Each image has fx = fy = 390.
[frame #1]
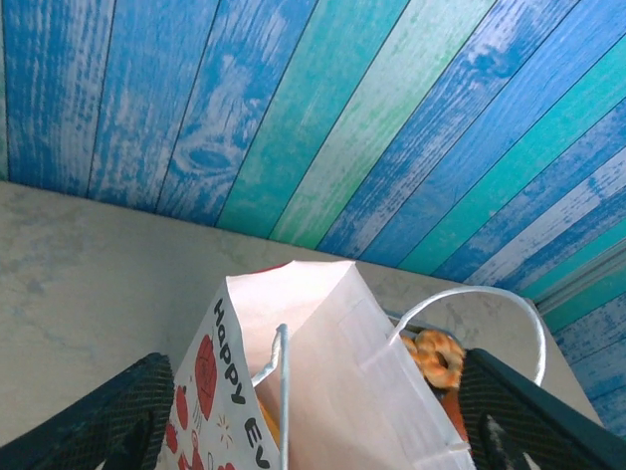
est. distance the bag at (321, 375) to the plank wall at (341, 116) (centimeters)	34.2
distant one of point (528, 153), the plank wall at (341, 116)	point (528, 153)
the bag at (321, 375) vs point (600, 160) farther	point (600, 160)
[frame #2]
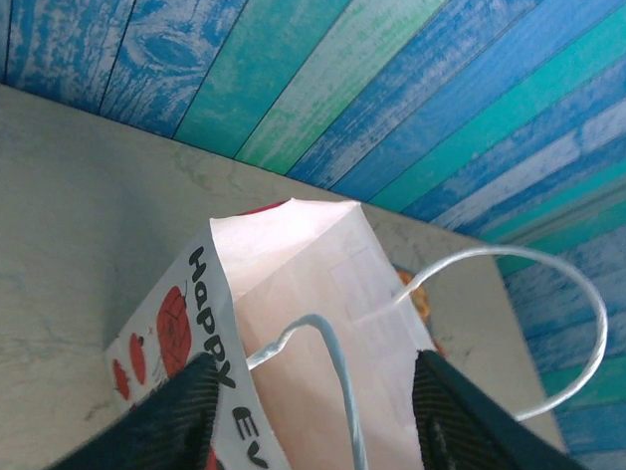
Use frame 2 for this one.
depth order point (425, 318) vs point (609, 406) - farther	point (609, 406)
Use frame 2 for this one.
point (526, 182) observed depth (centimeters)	78.9
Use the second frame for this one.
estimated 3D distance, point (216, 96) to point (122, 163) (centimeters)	14.4
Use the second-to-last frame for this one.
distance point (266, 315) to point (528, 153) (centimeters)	53.9
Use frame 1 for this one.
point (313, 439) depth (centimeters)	37.3
